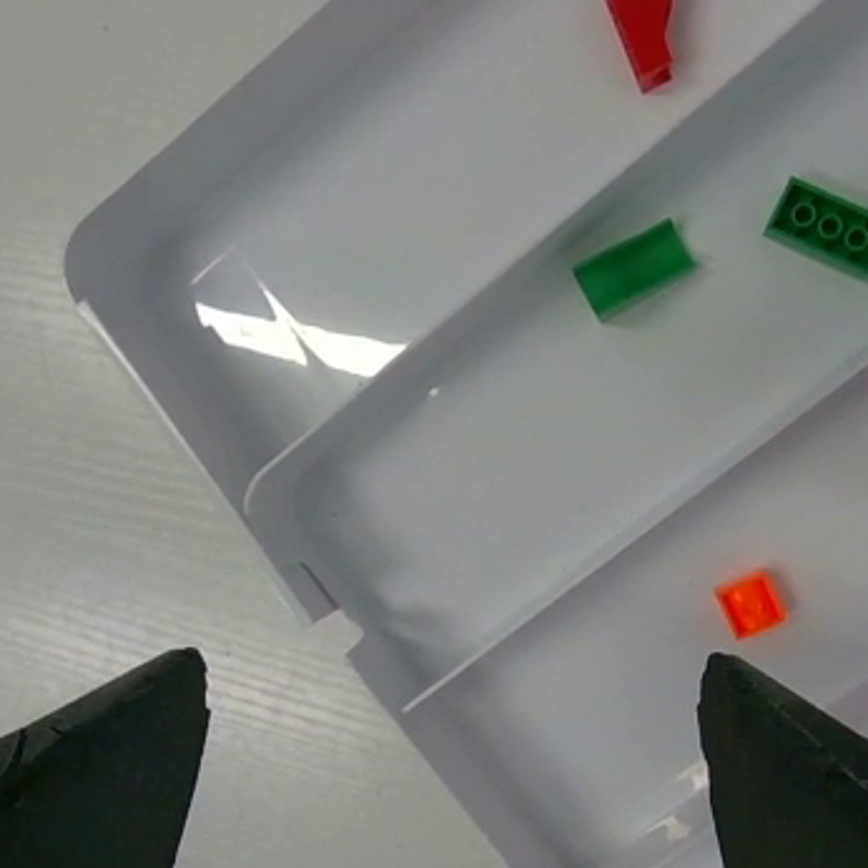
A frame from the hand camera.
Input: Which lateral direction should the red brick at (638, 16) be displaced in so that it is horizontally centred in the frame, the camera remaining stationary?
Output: left
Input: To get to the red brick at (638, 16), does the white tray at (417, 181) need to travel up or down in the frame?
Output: up
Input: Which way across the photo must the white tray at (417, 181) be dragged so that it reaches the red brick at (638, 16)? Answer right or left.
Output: right
